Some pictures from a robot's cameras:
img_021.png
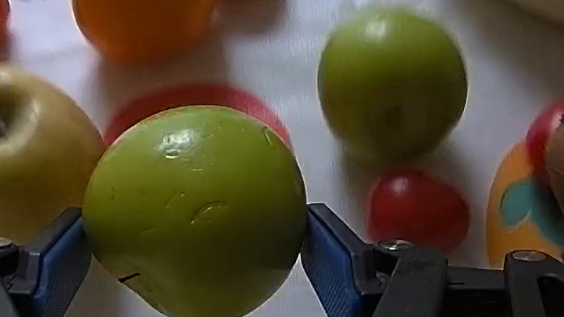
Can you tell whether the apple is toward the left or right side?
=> Left
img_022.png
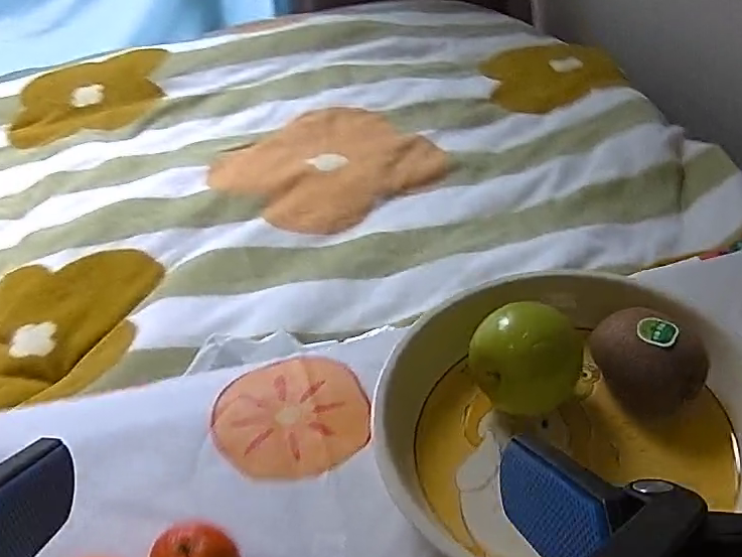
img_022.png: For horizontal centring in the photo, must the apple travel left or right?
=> Left
